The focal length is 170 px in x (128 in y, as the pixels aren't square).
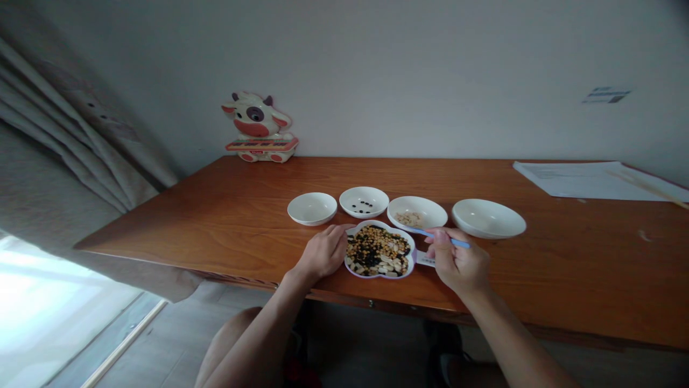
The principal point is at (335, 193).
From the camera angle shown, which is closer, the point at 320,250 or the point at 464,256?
the point at 464,256

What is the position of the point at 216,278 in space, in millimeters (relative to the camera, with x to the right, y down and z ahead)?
(-566, 534, 791)

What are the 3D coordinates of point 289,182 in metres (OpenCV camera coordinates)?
(-0.164, -0.050, 0.599)

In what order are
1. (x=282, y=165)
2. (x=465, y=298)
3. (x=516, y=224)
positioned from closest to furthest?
1. (x=465, y=298)
2. (x=516, y=224)
3. (x=282, y=165)

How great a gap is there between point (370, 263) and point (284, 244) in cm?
19.3

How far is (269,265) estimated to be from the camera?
336mm

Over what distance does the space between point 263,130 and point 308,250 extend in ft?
1.95

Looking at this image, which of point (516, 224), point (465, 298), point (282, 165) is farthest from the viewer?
point (282, 165)

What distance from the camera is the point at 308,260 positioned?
292mm

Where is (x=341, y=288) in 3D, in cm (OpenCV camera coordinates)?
(1.0, 22.2, 29.4)

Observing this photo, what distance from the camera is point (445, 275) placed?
0.24 meters

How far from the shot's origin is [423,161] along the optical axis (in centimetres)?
62.8

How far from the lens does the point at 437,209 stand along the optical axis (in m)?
0.36

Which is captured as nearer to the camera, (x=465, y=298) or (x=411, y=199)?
(x=465, y=298)

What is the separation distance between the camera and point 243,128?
2.099ft

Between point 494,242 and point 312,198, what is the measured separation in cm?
41.7

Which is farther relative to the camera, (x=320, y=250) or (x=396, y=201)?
(x=396, y=201)

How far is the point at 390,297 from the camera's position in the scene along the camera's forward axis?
0.28 meters

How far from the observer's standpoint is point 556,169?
0.53m

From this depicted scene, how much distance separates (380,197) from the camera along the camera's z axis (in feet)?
1.38

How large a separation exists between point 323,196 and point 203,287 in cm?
91.8

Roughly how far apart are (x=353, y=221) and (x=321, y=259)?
0.17 metres

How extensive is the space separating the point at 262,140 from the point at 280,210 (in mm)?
433
